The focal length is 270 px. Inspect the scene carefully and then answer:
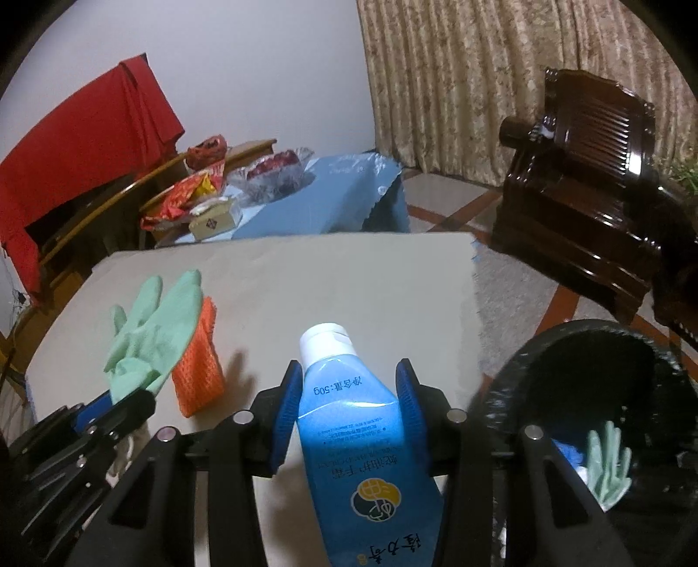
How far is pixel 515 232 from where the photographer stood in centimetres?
101.0

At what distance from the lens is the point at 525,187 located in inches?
33.61

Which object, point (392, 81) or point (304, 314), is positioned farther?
point (392, 81)

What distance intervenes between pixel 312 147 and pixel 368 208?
152.7 cm

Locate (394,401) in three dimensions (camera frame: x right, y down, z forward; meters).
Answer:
(0.019, 0.043, 0.105)

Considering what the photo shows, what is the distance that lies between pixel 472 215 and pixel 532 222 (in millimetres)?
541

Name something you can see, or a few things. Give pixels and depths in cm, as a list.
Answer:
- blue tube (353, 419): 9.8 cm

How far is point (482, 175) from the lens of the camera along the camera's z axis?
1.74 meters

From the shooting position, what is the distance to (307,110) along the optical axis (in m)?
1.71

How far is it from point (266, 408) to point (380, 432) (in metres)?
0.04

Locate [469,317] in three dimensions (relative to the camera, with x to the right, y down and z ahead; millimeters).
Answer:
(143, 24, 297)

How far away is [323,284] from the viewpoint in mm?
375

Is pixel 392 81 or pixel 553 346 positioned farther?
pixel 392 81

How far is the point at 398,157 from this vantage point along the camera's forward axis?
221.0cm

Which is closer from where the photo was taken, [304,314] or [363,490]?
[363,490]

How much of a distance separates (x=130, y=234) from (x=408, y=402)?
1731 millimetres

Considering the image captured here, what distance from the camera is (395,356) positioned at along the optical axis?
10.68 inches

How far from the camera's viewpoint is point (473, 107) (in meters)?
1.42
